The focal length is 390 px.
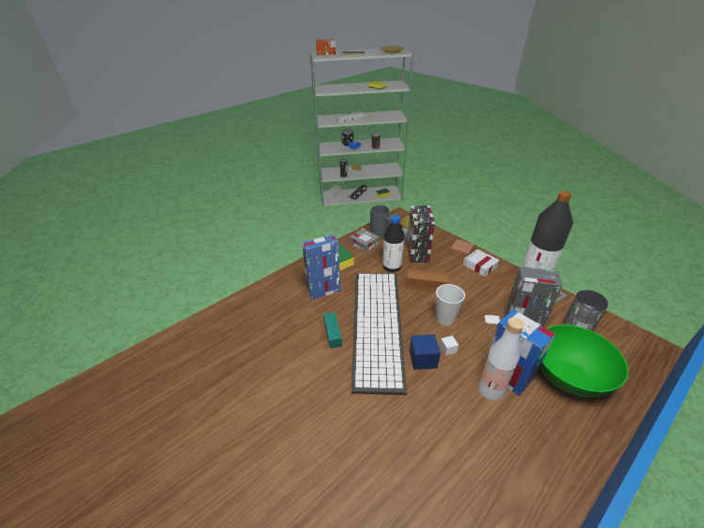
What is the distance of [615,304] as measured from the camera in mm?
2136

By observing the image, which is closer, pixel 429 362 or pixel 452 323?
pixel 429 362

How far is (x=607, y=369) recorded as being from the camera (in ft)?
3.036

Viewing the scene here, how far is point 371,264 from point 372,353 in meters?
0.389

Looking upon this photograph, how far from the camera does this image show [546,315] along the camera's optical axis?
1021 millimetres

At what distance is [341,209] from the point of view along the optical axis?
2.968 metres

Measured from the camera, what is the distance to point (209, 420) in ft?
2.850

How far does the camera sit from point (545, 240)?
107.3cm

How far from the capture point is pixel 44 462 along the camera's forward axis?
79.9 centimetres

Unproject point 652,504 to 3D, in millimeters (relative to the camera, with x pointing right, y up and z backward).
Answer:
(1058, -847, -1364)

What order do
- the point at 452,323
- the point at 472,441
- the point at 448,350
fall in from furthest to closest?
the point at 452,323, the point at 448,350, the point at 472,441

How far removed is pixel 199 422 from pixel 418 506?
1.639 feet

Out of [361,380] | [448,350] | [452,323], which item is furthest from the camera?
[452,323]

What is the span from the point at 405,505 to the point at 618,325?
77.6 cm

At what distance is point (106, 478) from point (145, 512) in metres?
0.124

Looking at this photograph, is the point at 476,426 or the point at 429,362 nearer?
the point at 476,426

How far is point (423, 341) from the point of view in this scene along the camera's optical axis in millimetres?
962

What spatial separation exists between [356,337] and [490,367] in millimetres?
346

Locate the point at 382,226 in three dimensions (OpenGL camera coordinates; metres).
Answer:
(0.111, 0.133, -1.387)

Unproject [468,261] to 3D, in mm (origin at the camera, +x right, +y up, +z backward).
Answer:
(381, 8, -1263)

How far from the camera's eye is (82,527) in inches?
27.72

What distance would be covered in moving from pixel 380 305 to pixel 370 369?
22.5 cm
